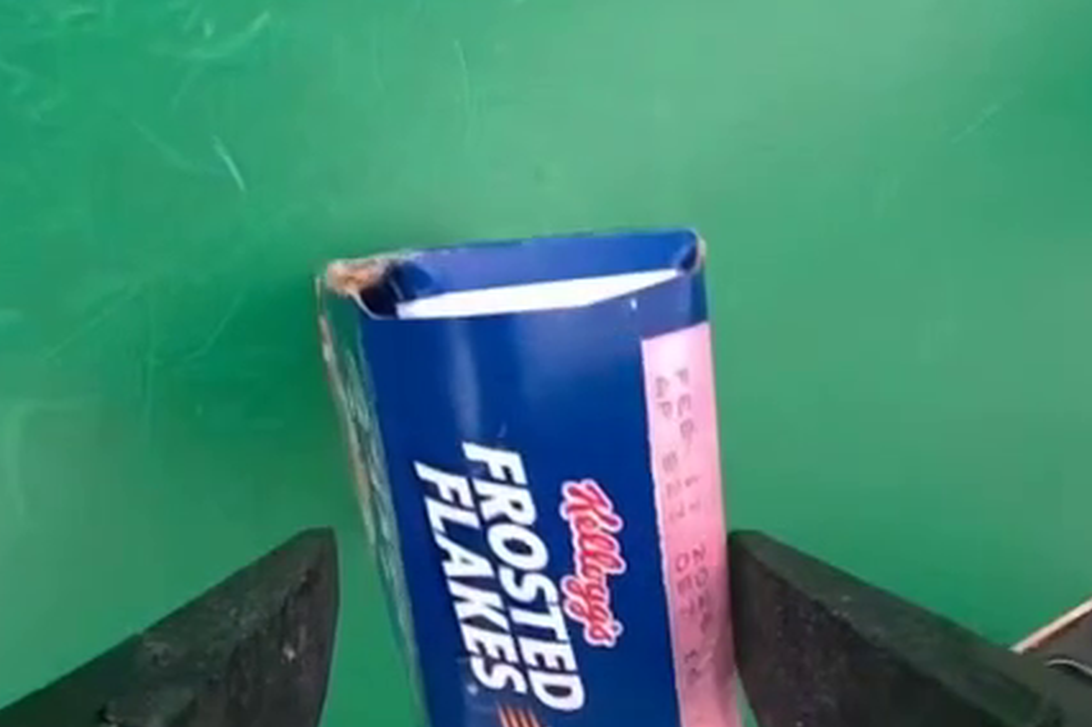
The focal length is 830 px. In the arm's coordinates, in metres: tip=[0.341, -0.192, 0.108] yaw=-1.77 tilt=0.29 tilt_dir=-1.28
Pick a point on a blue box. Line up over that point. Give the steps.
Blue box: pixel (533, 541)
Spot straight below the gripper: (534, 564)
Error right in the image ≈ -0.007 m
Error up in the image ≈ 0.011 m
Image right, in the arm's axes = (cos(yaw), sin(yaw)) = (cos(-1.77), sin(-1.77)) = (-0.198, -0.980)
Image up, in the arm's axes = (-sin(yaw), cos(yaw)) = (0.980, -0.198)
Move = error right × image right + error up × image up = -0.007 × (-0.198, -0.980) + 0.011 × (0.980, -0.198) = (0.012, 0.005) m
Target = tip + move = (0.341, -0.192) + (0.012, 0.005) = (0.353, -0.187) m
Length of the move = √(0.012² + 0.005²) = 0.013 m
Lined up to begin with (within 0.02 m)? 0.013 < 0.02, so yes
